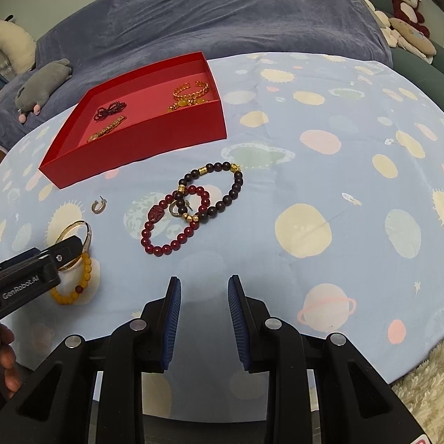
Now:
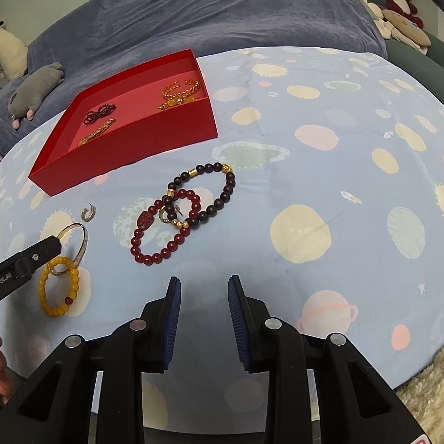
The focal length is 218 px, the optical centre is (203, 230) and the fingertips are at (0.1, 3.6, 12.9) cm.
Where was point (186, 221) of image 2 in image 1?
[196, 215]
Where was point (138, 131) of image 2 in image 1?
[150, 129]
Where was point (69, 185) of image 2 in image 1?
[79, 178]
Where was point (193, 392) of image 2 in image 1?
[196, 381]
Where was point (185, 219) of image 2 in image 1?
[195, 213]
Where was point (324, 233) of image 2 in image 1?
[325, 231]
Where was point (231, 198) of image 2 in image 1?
[239, 195]
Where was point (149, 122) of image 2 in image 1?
[160, 121]
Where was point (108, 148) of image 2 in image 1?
[118, 145]
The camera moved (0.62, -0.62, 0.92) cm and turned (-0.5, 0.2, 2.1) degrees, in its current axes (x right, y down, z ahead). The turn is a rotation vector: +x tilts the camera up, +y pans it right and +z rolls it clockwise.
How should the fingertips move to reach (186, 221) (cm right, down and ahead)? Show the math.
Match in image 1: (196, 215)
Lens distortion: small
With the camera's turn undone = (196, 215) rotated by (0.5, -0.2, -2.1) degrees = (195, 213)
Disparity in x = 195 - 186 = 9 px, too small to triangulate
Depth by eye ~ 16.3 cm
Right of the camera = (x - centre x) * depth / focal length = (186 - 203) * 16.3 / 218 = -1.3 cm
Down from the camera = (y - centre y) * depth / focal length = (221 - 230) * 16.3 / 218 = -0.7 cm
Offset = (right, down, depth) - fingertips = (-1.3, -0.7, 16.3) - (0.1, 3.6, 12.9) = (-1.4, -4.3, 3.4) cm
Is that point where the fingertips would close? no
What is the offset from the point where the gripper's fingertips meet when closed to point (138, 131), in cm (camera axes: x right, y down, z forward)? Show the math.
Match in image 1: (150, 129)
Lens distortion: too large to triangulate
Depth by eye ~ 19.1 cm
Right of the camera ~ -6.4 cm
Down from the camera ~ -9.7 cm
Offset = (right, down, depth) - fingertips = (-6.4, -9.7, 19.1) - (0.1, 3.6, 12.9) = (-6.5, -13.3, 6.2) cm
Is that point where the fingertips would close? no
